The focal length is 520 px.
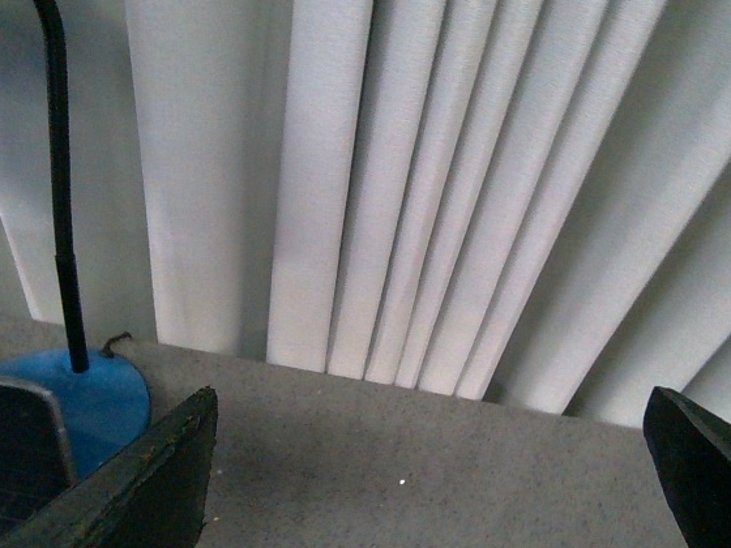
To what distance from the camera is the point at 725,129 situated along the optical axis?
0.308 m

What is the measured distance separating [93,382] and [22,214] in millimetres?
143

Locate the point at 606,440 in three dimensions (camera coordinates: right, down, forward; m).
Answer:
(0.230, 0.159, 0.482)

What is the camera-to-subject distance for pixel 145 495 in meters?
0.073

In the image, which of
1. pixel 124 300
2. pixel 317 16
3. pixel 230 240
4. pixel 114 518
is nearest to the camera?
pixel 114 518

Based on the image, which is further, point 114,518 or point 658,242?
point 658,242

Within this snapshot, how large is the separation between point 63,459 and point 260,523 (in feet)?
0.665

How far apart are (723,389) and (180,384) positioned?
0.495 metres

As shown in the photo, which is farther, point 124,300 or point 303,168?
point 124,300

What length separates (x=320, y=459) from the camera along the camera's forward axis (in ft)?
1.365

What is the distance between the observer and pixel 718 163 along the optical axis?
322mm

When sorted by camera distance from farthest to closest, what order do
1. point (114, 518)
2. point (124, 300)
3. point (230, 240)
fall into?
1. point (124, 300)
2. point (230, 240)
3. point (114, 518)

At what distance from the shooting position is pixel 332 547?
360mm

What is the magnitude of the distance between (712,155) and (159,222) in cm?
38.5

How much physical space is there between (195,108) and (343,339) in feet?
0.732

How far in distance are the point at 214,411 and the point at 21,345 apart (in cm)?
45.5

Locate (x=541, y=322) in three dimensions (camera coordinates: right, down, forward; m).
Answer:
(0.159, 0.045, 0.466)

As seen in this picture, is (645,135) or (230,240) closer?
(645,135)

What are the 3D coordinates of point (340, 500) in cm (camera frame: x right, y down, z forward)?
(-1.9, 17.3, 39.1)

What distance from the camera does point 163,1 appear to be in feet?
0.985

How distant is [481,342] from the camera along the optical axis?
0.449 m

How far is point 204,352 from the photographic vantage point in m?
0.486

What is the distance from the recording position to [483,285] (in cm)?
40.2
